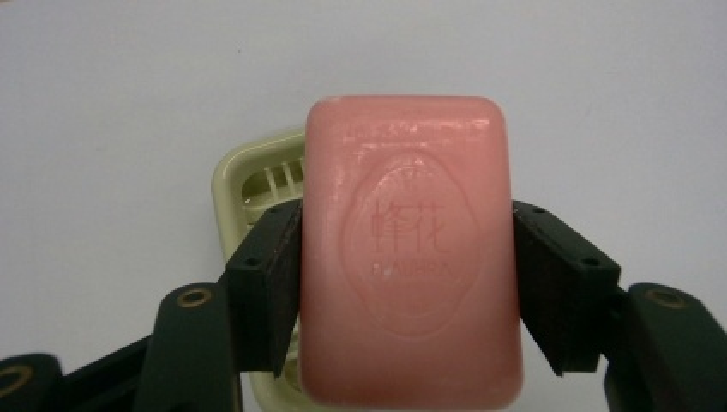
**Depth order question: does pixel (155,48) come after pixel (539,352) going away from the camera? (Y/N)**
Y

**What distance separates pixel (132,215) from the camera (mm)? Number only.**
194

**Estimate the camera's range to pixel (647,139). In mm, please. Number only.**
207

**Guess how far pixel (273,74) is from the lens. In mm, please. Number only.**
225

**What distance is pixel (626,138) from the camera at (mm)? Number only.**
207

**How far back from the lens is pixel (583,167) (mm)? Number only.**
201

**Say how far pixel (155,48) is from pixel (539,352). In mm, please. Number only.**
276

